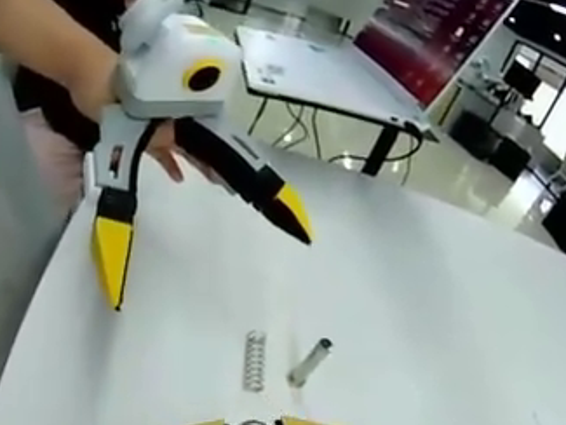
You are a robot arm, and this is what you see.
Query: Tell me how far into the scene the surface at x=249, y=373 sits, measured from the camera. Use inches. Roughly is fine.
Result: 11 inches from the camera.
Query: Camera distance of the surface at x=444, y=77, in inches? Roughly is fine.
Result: Maybe 18 inches.
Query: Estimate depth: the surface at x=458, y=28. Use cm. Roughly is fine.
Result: Its depth is about 44 centimetres.
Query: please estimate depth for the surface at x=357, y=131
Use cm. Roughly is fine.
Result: The surface at x=357, y=131 sits about 305 centimetres away.
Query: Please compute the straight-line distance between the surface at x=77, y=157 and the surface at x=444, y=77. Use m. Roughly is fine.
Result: Close to 0.81 metres.
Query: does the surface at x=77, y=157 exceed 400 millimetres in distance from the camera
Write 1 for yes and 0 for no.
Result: 1
